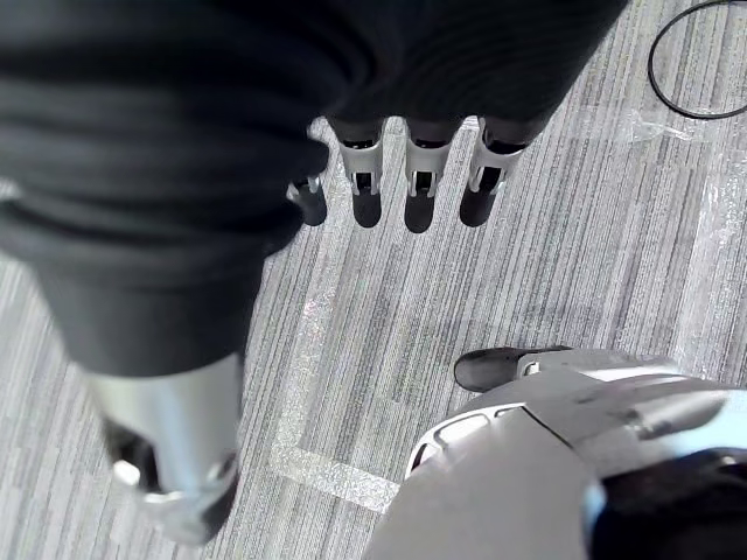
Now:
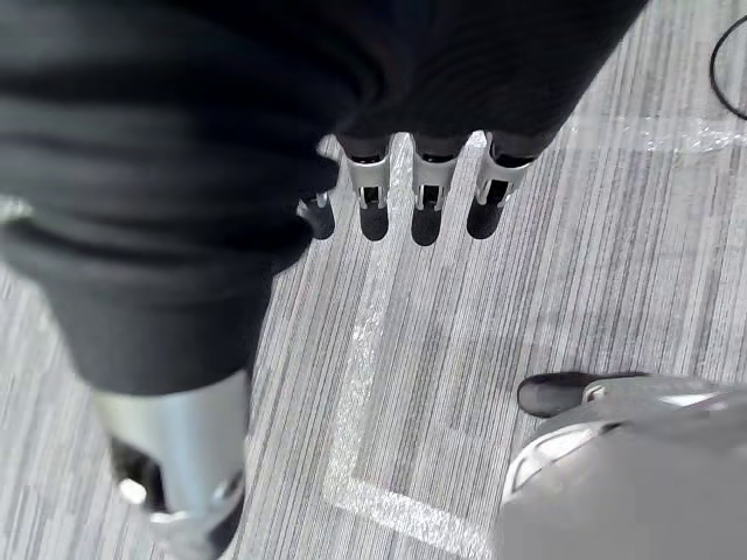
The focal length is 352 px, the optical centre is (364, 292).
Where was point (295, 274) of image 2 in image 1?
hidden
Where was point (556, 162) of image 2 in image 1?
hidden
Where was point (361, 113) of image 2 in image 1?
on the gripper
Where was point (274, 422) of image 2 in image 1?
hidden
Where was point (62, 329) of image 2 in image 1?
on the gripper
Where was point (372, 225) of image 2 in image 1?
moved
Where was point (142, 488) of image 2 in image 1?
on the gripper
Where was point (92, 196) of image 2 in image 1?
on the gripper
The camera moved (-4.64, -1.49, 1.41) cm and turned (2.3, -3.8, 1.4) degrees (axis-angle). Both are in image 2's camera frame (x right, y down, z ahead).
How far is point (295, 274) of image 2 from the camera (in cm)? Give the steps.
In image 1: hidden, so can't triangulate
Estimated depth ≈ 65.7 cm
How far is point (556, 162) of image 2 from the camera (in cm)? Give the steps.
In image 1: hidden, so can't triangulate
Estimated depth ≈ 54.5 cm
